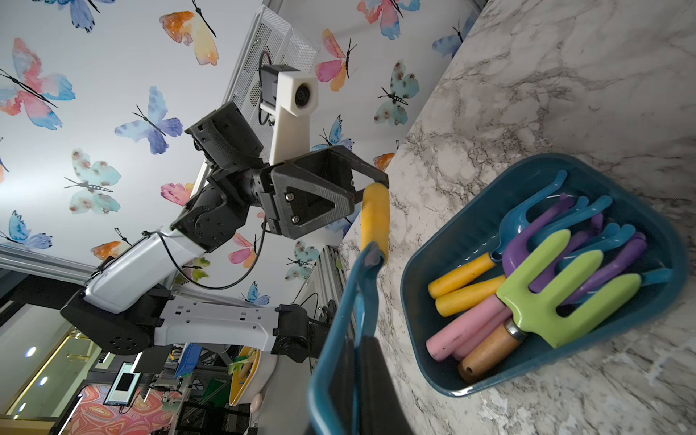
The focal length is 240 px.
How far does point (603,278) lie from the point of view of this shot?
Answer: around 20.8 centimetres
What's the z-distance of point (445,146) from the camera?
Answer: around 47.6 centimetres
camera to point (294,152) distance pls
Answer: around 23.1 centimetres
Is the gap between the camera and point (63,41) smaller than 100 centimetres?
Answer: yes
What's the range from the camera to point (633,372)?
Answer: around 19.3 centimetres
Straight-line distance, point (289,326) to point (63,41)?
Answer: around 69.2 centimetres
